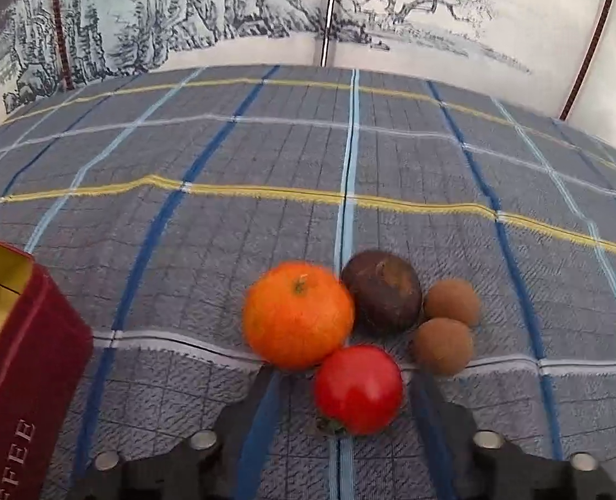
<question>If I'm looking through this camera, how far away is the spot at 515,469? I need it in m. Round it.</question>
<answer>approx. 0.05 m</answer>
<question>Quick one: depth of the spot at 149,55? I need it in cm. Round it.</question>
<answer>approx. 49 cm</answer>
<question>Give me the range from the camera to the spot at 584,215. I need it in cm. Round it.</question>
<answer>approx. 23 cm</answer>
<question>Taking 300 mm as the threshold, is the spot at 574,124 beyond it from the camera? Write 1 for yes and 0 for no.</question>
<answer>1</answer>
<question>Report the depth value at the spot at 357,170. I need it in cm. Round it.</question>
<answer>approx. 23 cm</answer>
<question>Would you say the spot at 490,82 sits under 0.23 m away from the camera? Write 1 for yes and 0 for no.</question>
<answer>0</answer>
